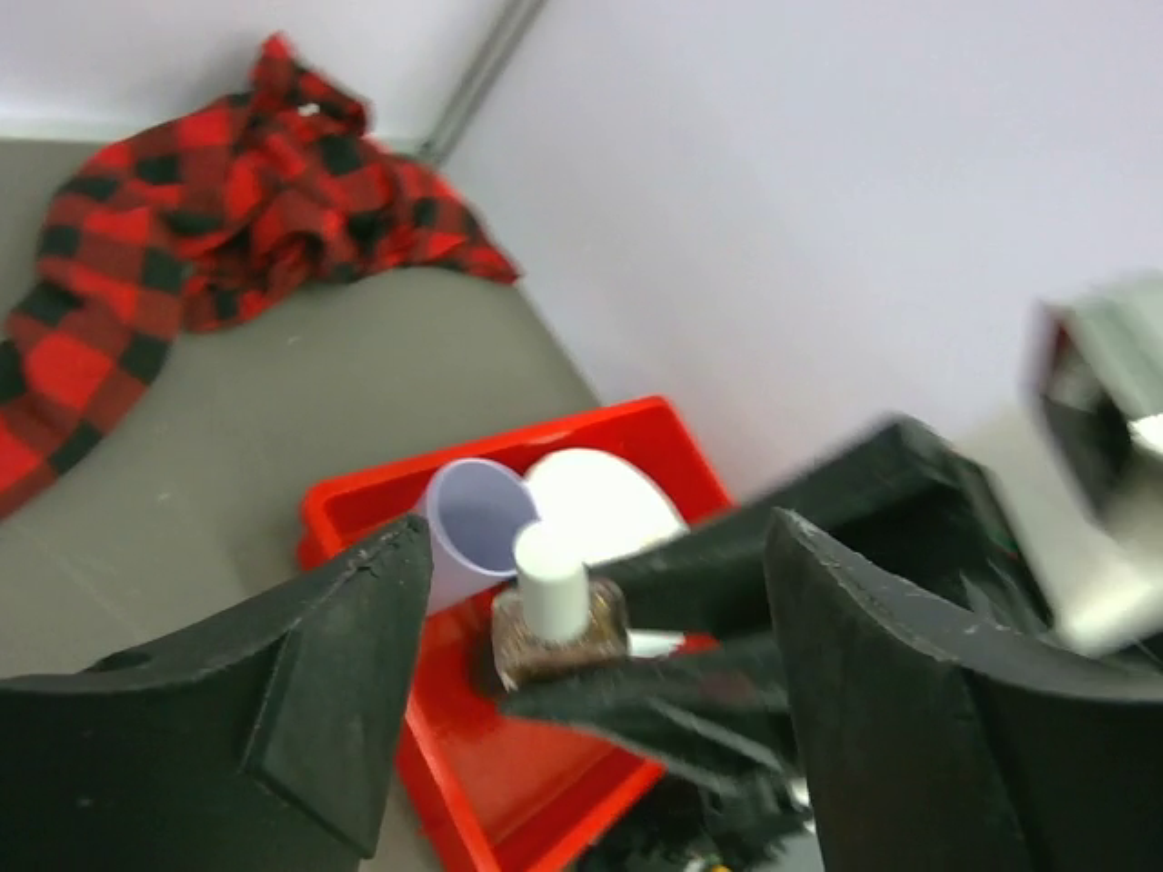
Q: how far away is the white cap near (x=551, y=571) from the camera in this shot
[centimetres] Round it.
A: 15 cm
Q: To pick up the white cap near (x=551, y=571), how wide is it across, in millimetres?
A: 16 mm
